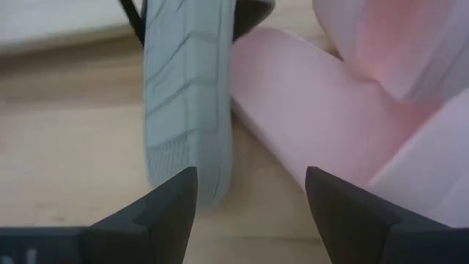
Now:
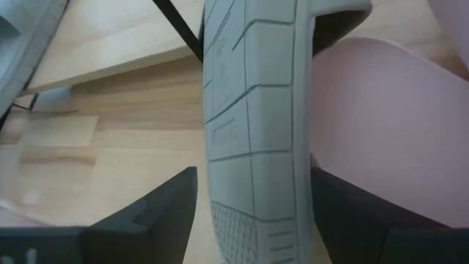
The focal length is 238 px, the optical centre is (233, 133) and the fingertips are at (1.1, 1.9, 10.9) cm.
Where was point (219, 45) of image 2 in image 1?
[163, 14]
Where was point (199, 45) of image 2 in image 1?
[140, 22]
